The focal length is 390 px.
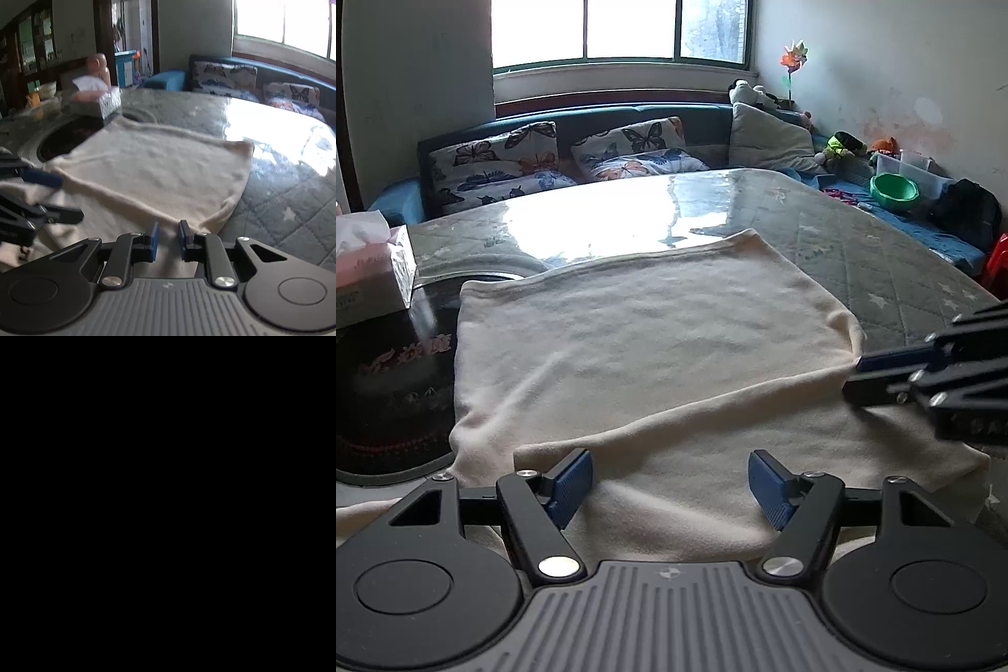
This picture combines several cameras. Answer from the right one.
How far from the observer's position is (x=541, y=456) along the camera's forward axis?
15.8 cm

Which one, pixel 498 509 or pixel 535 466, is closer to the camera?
pixel 498 509

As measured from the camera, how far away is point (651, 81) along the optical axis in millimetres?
2294

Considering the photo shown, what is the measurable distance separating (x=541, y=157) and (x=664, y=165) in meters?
0.573

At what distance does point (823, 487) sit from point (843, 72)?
9.144ft

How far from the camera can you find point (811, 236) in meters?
0.424

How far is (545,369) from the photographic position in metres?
0.231

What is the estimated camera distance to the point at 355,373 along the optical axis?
0.757ft

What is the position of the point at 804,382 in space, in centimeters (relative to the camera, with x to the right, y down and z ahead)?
(7.5, 2.5, 20.8)

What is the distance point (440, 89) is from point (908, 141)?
2531mm

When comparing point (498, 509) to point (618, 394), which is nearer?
point (498, 509)

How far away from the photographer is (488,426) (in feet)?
0.613

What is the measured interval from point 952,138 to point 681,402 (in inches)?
90.36

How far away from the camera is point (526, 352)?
24.4cm

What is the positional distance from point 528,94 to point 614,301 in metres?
2.422

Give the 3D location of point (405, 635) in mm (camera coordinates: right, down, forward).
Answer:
(-39, 42, 32)

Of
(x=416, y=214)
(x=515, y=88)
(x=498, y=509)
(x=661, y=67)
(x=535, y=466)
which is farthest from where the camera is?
(x=661, y=67)

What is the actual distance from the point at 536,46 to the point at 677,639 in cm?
290.8

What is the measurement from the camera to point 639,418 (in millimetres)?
201

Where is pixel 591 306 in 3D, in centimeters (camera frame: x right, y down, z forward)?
(-6.1, -2.3, 28.6)

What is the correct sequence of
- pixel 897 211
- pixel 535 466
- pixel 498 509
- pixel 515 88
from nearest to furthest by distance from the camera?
pixel 498 509 < pixel 535 466 < pixel 897 211 < pixel 515 88

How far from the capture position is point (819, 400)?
206mm

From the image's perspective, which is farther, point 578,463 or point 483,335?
point 483,335
